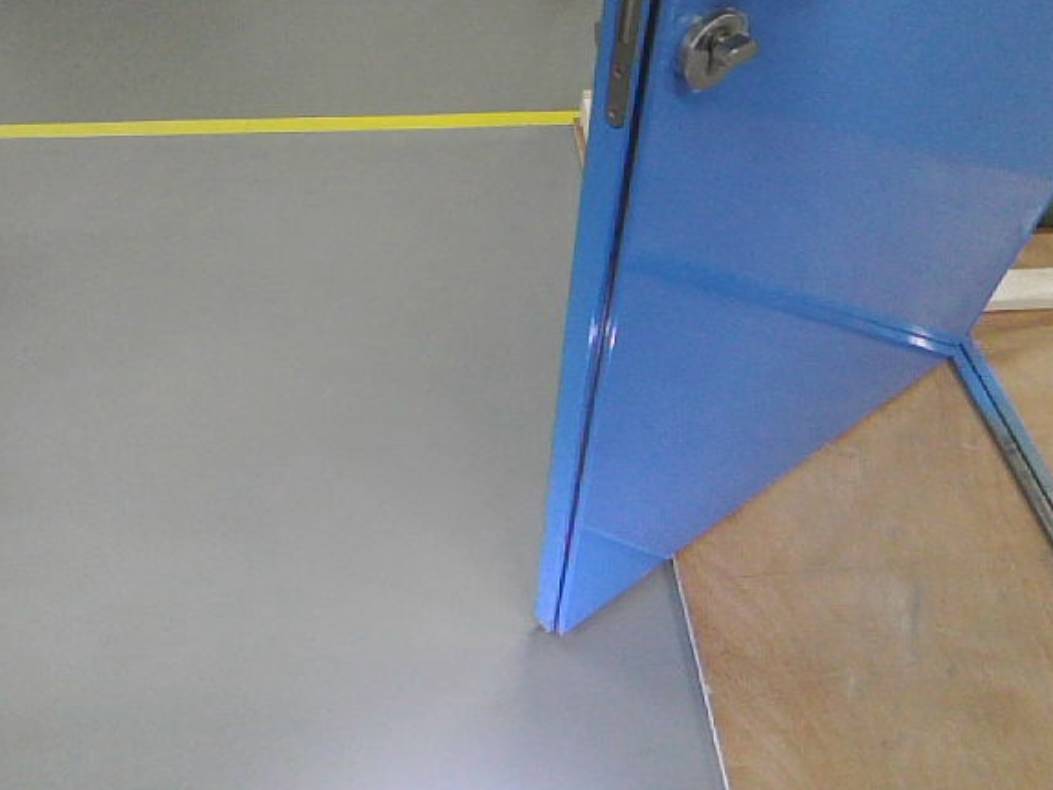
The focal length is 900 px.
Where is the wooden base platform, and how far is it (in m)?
(885, 627), 1.320 m
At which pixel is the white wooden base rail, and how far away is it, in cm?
(1020, 288), 169.4 cm
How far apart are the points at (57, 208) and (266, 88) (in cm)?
57.6
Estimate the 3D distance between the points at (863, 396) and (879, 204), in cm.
61.9
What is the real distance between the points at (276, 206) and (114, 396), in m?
0.560
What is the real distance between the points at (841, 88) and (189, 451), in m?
1.190
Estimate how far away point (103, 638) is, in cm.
135.0
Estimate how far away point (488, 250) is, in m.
1.868
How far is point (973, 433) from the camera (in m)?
1.541
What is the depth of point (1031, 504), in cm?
142.4
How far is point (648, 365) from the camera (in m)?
0.895
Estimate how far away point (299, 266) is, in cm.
184.7
